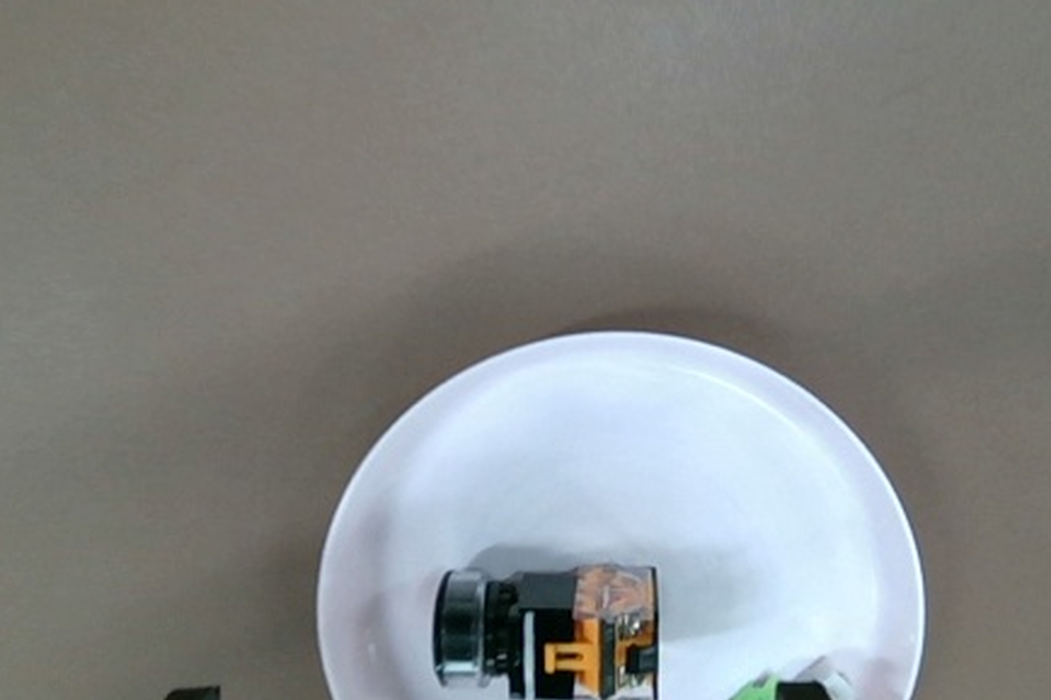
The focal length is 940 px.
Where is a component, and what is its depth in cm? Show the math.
Location: (567, 635)
Edges: (434, 634), (657, 634)
Apparent span = 657 − 434 = 223 px
Physical span ≈ 6.5 cm
Depth = focal length × physical span / apparent span = 940 × 6.5 / 223 = 27.4 cm
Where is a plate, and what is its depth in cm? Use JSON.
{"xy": [669, 454], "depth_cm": 28.8}
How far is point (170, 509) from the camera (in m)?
0.304
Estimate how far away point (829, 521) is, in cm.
28.9
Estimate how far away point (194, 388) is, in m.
0.295
